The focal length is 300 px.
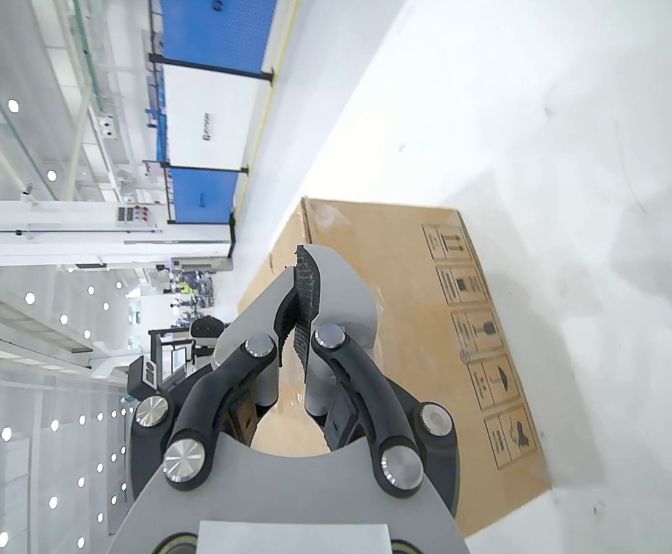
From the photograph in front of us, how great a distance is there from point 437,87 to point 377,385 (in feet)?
1.090

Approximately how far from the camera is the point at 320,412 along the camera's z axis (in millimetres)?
98

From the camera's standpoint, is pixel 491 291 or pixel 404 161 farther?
pixel 404 161

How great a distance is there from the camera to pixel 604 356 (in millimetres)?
197

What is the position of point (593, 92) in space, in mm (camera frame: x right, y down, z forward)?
(167, -119, 187)

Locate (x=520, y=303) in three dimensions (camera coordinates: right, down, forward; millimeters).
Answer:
(144, 22, 245)

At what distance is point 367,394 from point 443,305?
0.173m

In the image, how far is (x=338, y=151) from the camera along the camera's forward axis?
503mm

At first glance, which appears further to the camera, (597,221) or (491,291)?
(491,291)

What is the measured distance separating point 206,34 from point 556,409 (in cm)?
302.7

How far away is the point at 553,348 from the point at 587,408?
4.3 centimetres

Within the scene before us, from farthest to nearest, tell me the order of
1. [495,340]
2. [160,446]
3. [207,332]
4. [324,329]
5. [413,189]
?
[207,332] → [413,189] → [495,340] → [324,329] → [160,446]

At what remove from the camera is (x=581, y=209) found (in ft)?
0.666

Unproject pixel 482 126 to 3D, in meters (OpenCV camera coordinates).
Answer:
(0.128, -0.132, 0.263)

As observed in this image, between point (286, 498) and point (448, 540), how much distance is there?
0.031 m

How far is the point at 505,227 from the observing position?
0.827ft

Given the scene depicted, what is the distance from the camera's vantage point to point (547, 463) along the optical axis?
0.231 m

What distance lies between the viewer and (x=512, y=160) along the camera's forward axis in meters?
0.242

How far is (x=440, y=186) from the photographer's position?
0.311m

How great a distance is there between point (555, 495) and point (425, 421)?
244 mm

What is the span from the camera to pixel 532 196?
0.759 feet

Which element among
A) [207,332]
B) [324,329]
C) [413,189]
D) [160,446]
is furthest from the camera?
[207,332]

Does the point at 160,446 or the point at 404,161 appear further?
the point at 404,161
